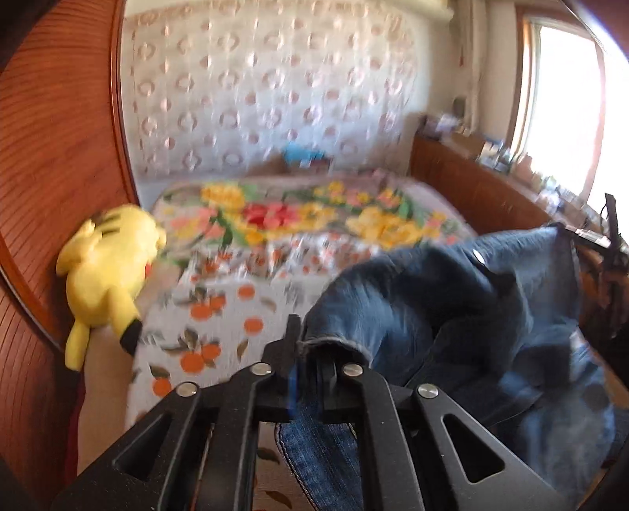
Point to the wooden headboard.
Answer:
(51, 177)

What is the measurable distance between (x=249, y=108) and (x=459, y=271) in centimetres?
181.7

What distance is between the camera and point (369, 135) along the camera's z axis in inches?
69.36

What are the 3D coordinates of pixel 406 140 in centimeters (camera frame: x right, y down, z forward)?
(87.7, -110.4, 185.2)

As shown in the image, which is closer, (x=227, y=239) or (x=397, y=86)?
(x=227, y=239)

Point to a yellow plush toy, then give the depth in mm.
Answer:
(109, 267), 384 mm

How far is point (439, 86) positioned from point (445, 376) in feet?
8.12

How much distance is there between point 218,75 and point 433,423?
76.07 inches

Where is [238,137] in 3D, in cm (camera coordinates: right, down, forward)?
(-52.4, -94.5, 158.5)

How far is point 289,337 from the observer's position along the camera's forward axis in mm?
97

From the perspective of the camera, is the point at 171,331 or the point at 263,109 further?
the point at 263,109

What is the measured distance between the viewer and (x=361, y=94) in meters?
1.53

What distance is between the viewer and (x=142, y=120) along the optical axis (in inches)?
49.48

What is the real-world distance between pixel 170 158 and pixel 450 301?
199.9 cm

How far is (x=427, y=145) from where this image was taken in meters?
1.72

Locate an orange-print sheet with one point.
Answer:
[212, 326]

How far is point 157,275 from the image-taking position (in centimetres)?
53.7

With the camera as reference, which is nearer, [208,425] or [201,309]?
[208,425]

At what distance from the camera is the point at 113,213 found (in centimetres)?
52.0

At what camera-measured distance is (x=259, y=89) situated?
4.550ft
